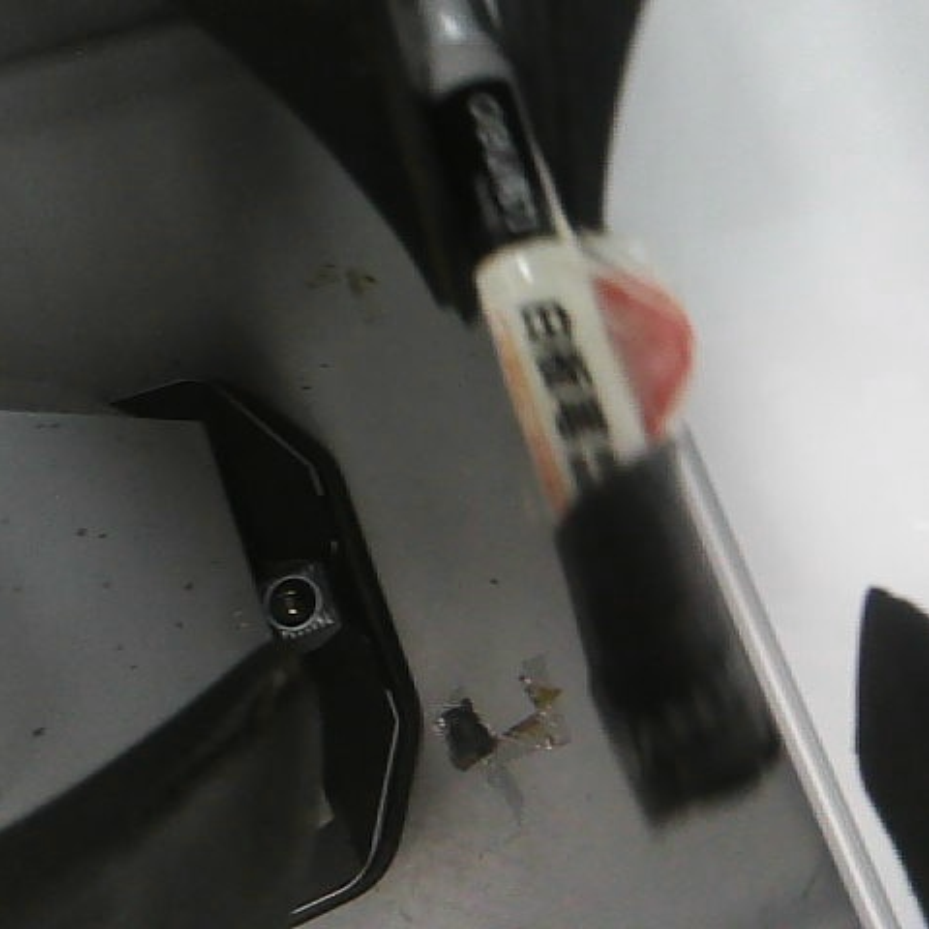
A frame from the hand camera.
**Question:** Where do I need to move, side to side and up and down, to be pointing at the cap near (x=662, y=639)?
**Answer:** 0.7 cm to the right and 1.4 cm up

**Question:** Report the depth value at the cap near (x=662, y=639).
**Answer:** ~10.4 cm

